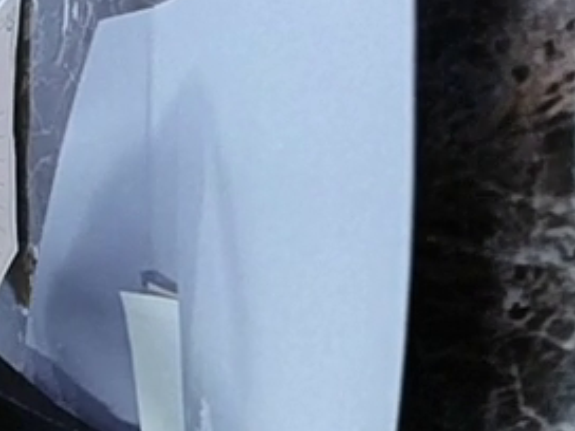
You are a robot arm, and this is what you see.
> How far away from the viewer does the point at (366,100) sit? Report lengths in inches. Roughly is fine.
4
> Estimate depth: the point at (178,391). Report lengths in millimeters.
151
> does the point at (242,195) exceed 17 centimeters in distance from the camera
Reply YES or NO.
NO
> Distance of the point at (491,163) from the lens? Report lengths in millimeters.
80
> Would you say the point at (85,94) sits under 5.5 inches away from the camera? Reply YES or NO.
NO
